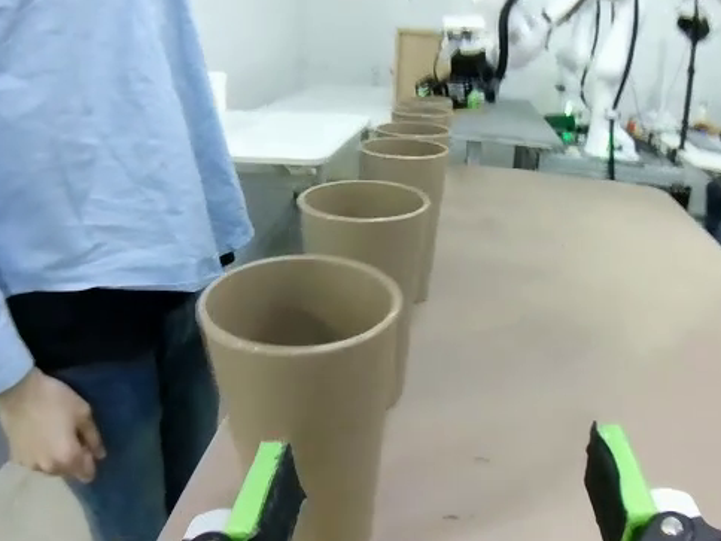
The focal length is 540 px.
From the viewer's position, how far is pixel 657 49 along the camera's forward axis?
272.9cm

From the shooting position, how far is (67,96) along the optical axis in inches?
15.64

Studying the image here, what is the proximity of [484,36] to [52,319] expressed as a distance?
2.818ft

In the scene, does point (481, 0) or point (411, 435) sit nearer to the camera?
point (411, 435)

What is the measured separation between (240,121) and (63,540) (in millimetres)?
1312

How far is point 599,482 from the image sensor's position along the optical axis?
0.109m

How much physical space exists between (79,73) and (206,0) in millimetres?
1973

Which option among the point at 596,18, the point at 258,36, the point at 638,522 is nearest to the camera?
the point at 638,522

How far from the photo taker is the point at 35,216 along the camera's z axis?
41.3cm

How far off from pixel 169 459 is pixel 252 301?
21.03 inches

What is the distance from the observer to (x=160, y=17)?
1.551 ft

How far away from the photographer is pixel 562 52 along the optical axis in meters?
2.655

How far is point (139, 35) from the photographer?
1.415ft

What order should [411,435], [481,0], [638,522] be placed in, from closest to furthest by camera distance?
[638,522] → [411,435] → [481,0]

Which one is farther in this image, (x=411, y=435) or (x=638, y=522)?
(x=411, y=435)

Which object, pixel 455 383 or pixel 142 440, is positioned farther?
pixel 142 440

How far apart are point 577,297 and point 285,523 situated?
1.723ft

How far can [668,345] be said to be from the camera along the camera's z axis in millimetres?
477

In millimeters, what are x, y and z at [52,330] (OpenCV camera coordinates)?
(-297, 55, 461)

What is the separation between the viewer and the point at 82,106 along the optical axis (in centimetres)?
41.0

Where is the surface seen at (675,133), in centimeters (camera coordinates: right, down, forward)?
(157.0, -70.1, 233.3)

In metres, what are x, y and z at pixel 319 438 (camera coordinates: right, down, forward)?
(-0.017, 0.069, 0.214)

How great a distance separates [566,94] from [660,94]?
0.708 m
